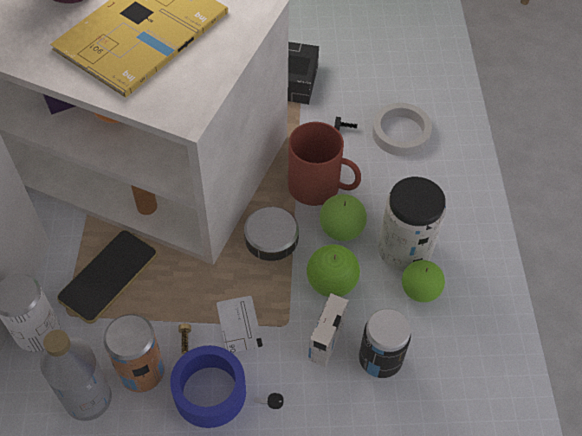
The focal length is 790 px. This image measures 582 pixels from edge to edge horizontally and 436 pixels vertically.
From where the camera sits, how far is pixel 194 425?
108.8 cm

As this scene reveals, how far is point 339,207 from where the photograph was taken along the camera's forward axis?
121.0 centimetres

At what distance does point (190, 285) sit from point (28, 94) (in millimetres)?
383

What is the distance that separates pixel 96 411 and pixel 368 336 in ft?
1.26

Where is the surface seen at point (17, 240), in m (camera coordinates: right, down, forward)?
(-0.392, 0.033, 1.129)

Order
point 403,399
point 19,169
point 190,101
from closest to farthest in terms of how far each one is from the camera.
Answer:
point 190,101 → point 403,399 → point 19,169

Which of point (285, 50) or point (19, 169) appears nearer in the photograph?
point (285, 50)

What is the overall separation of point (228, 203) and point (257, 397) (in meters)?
0.29

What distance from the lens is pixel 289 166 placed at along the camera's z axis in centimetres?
125.1

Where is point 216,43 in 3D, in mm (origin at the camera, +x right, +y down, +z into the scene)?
(-101, -236, 1068)

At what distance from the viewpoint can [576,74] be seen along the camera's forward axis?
255.8 cm

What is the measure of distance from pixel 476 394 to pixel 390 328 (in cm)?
17.6

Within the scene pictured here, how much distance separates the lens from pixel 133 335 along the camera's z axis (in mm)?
1029

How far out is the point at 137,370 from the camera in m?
1.05

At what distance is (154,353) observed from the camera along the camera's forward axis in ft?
3.44

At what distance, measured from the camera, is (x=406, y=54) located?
4.868ft

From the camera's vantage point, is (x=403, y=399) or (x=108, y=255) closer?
(x=403, y=399)
